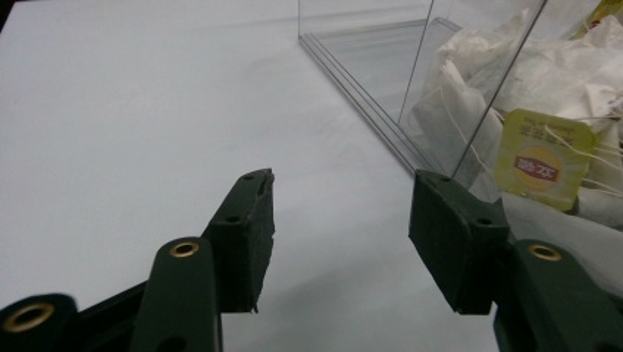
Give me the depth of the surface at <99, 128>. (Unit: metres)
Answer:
0.182
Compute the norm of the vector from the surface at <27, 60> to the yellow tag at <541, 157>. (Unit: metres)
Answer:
0.319
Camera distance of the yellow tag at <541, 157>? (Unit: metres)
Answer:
0.107
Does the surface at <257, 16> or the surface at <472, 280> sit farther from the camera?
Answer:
surface at <257, 16>
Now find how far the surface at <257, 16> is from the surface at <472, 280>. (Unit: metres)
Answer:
0.302
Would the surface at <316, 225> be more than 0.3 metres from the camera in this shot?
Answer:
no
